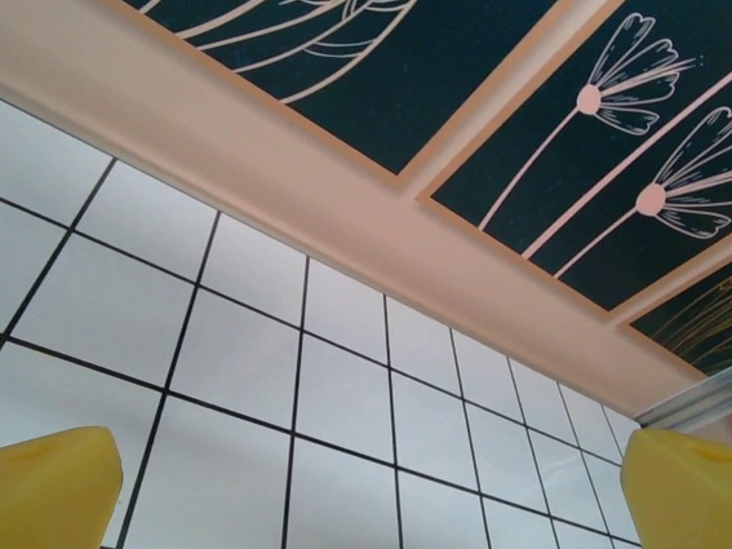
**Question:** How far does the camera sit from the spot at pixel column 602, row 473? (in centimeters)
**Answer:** I'd estimate 62.7 centimeters.

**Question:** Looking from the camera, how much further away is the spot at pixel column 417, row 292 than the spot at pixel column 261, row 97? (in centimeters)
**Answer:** 16.0 centimeters farther.

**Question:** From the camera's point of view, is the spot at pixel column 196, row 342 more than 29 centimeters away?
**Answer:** Yes.

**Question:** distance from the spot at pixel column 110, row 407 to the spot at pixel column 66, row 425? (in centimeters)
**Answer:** Close to 2.7 centimeters.

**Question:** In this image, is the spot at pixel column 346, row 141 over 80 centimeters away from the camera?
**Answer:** No.

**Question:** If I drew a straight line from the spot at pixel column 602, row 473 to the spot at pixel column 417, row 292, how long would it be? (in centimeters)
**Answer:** Estimated: 32.0 centimeters.

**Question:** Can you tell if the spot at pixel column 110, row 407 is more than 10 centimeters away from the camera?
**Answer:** Yes.

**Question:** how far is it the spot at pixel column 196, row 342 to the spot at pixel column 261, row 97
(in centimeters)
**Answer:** 22.0 centimeters

